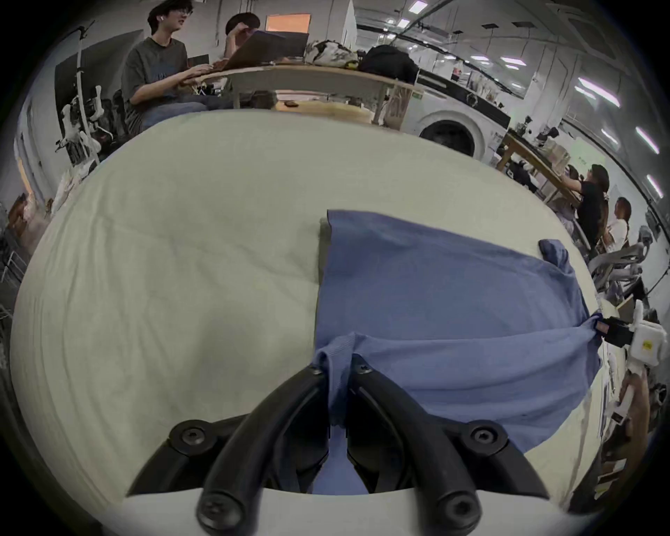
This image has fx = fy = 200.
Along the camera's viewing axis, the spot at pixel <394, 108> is 735 mm out.
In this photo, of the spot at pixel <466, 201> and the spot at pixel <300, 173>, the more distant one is the spot at pixel <466, 201>.
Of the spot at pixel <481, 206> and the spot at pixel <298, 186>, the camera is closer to the spot at pixel <298, 186>.
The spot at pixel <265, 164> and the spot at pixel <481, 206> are 419 mm apart.
